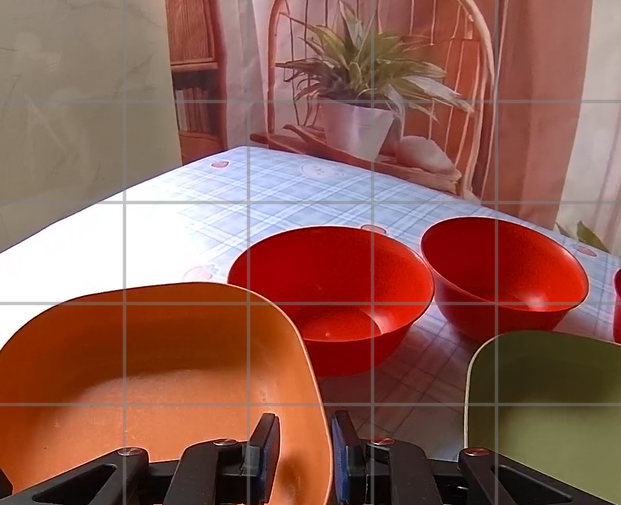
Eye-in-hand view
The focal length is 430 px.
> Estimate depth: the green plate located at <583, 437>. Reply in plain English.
0.194 m, roughly.
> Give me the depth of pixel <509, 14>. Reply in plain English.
0.441 m, roughly.
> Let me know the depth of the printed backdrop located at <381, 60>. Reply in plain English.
About 0.595 m.
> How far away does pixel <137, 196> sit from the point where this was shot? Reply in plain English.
Its depth is about 0.534 m.
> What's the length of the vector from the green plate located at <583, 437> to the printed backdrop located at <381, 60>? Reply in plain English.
Around 0.554 m, point to point.
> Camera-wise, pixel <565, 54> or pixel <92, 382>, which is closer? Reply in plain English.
I'd say pixel <92, 382>.
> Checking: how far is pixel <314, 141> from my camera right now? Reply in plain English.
0.755 m or so.
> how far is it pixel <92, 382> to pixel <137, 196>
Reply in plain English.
My estimate is 0.403 m.
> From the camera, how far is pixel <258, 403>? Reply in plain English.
Somewhere near 0.168 m.
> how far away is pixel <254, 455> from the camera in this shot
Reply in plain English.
Roughly 0.090 m.
